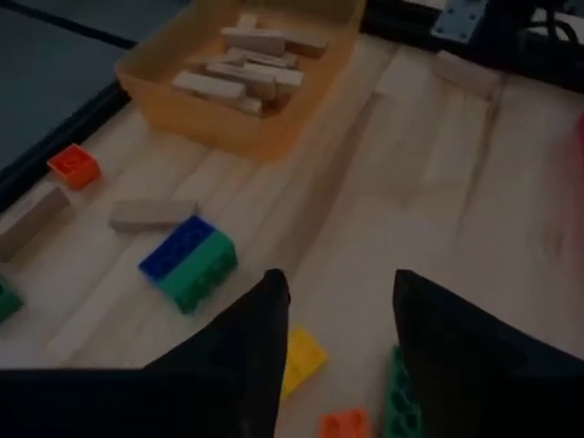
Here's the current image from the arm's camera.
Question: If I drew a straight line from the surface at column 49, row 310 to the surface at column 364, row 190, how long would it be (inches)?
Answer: 11.5in

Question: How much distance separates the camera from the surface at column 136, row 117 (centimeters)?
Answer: 45.1cm

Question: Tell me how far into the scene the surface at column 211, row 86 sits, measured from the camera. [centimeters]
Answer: 41.4cm

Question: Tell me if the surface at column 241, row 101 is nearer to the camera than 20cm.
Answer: No

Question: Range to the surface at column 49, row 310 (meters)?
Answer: 0.320m

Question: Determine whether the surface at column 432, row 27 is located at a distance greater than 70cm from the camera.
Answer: No

